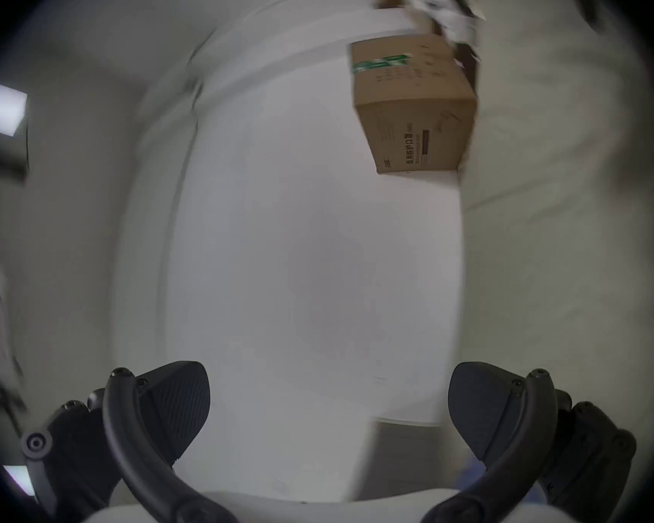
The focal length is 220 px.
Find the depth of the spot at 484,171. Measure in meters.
~0.61 m
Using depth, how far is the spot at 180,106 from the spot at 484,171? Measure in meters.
~4.04 m
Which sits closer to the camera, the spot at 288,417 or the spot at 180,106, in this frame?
the spot at 288,417
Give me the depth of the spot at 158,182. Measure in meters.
~2.18 m
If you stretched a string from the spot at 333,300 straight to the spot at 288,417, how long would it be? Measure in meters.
~0.94 m
